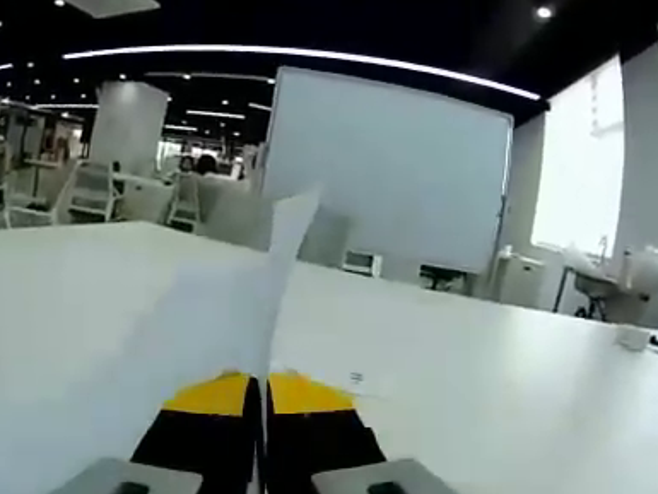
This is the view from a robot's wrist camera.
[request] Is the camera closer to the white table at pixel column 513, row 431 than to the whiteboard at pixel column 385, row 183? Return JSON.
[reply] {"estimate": true}
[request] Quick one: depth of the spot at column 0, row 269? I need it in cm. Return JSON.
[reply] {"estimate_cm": 35.7}
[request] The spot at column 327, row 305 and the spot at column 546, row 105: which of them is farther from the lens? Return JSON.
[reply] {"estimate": "spot at column 546, row 105"}
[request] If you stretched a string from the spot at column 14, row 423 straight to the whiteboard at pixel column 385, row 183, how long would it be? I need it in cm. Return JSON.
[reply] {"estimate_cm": 119.6}
